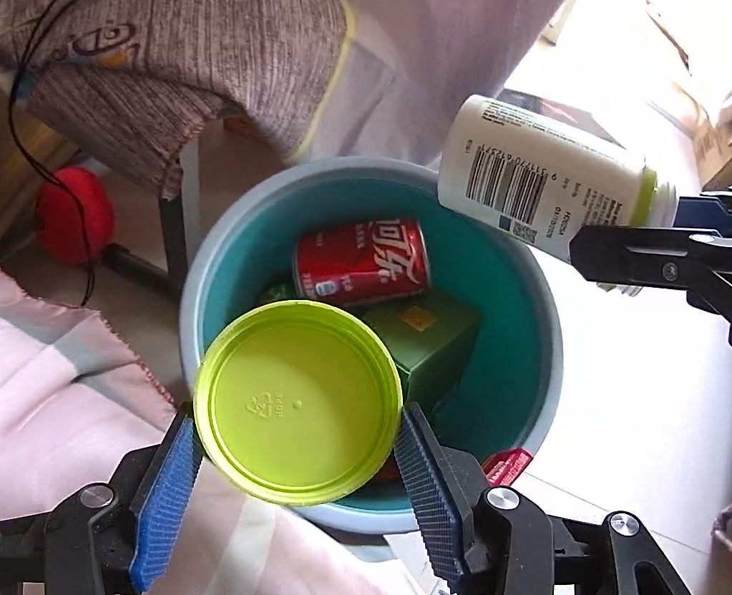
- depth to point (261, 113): 29.7cm
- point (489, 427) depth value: 29.1cm
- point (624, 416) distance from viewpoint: 72.9cm
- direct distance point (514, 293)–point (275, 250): 17.5cm
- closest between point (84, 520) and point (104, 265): point (84, 520)
